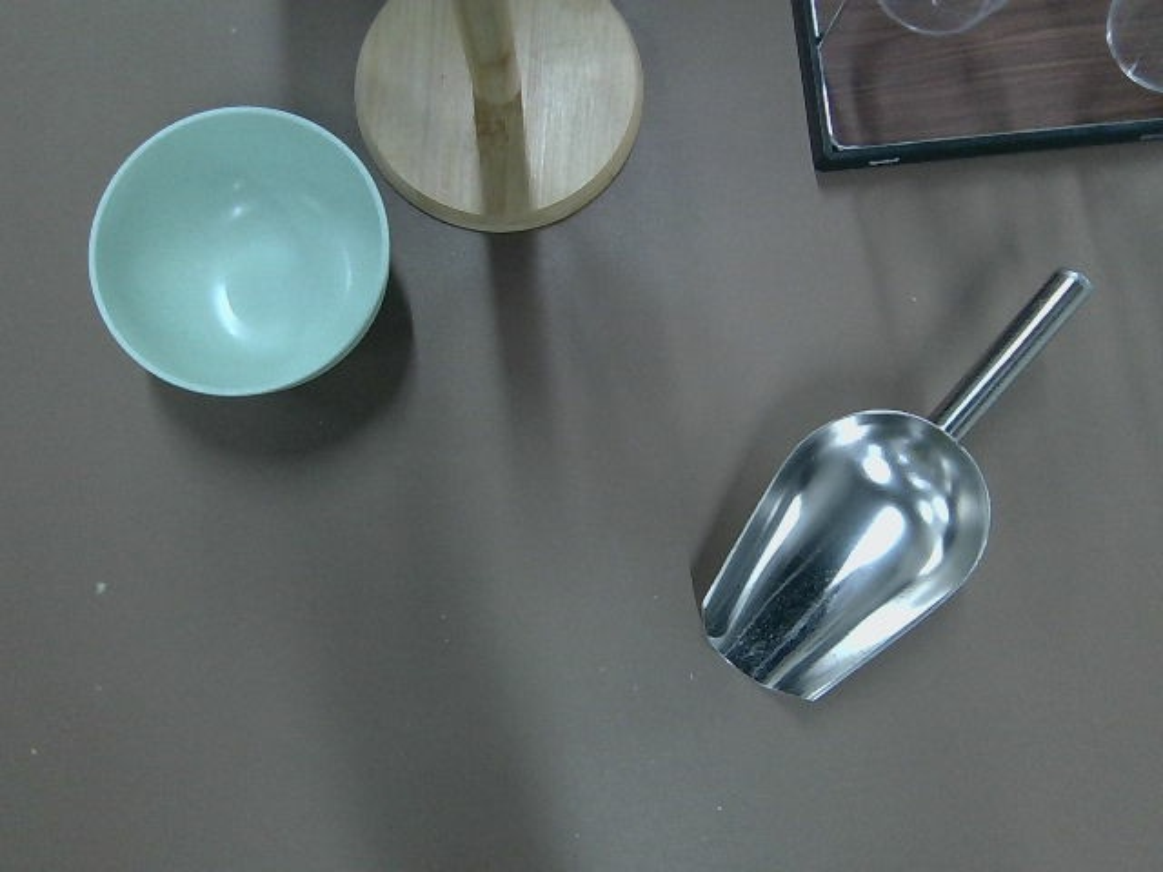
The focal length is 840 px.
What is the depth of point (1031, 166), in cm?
44.4
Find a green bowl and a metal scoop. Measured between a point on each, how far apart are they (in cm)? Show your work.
Green bowl: pixel (240, 247), depth ≈ 42.3 cm
Metal scoop: pixel (856, 554), depth ≈ 39.7 cm
Difference across the image ≈ 33.7 cm
Depth difference = 42.3 − 39.7 = 2.6 cm
Total distance = √(difference across the image² + depth difference²) = √(33.7² + 2.6²) = 33.8 cm
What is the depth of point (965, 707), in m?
0.415
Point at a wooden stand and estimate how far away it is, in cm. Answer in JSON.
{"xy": [500, 100], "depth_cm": 42.5}
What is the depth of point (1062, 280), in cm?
37.9
